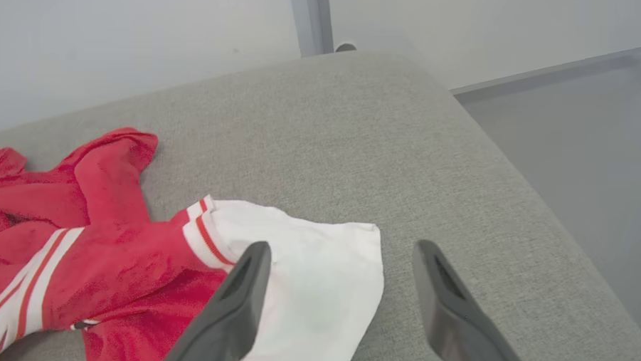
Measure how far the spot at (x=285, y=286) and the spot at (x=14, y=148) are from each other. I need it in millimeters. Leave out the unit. 369
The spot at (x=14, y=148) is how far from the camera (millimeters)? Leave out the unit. 377
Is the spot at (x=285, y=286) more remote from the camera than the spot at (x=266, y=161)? Nope
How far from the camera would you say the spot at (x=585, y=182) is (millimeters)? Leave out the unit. 591
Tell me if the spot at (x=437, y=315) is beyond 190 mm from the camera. Nope
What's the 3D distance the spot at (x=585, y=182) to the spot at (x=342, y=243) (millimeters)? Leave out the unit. 585
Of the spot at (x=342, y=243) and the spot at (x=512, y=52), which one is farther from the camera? spot at (x=512, y=52)
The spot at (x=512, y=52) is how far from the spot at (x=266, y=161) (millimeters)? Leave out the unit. 673
